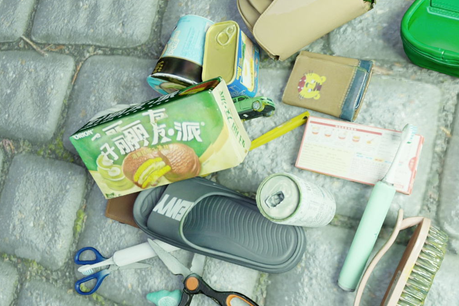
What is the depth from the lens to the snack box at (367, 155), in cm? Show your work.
Opposite edges: (302, 138), (417, 165)
Real size parallel to the image plane ≈ 16.0 cm
Apparent size = sqrt((417 - 302)^2 + (165 - 138)^2) = 118 px
Focal length ≈ 420 px
Distance from the camera = focal length * real size / apparent size = 420 * 16.0 / 118 = 56.9 cm
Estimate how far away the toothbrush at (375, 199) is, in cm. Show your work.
Opposite edges: (410, 124), (343, 290)
Real size parallel to the image plane ≈ 22.2 cm
Apparent size = sqrt((410 - 343)^2 + (290 - 124)^2) = 179 px
Distance from the camera = focal length * real size / apparent size = 420 * 22.2 / 179 = 52.1 cm
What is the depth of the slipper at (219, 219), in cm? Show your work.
Opposite edges: (137, 195), (304, 251)
Real size parallel to the image plane ≈ 24.9 cm
Apparent size = sqrt((304 - 137)^2 + (251 - 195)^2) = 176 px
Distance from the camera = focal length * real size / apparent size = 420 * 24.9 / 176 = 59.4 cm
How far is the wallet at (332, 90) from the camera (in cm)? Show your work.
Opposite edges: (291, 70), (366, 91)
Real size parallel to the image plane ≈ 11.2 cm
Apparent size = sqrt((366 - 291)^2 + (91 - 70)^2) = 78 px
Distance from the camera = focal length * real size / apparent size = 420 * 11.2 / 78 = 60.3 cm
